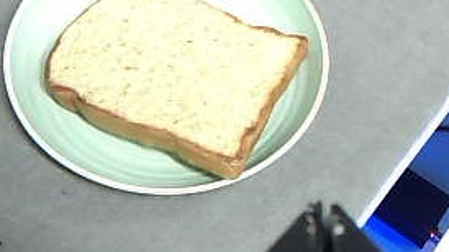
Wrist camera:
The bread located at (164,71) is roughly 13.9 cm across.
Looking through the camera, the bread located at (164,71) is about 45.9 cm away.
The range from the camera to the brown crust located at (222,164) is 42.6 cm.
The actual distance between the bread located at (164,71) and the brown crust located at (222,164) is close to 7.5 cm.
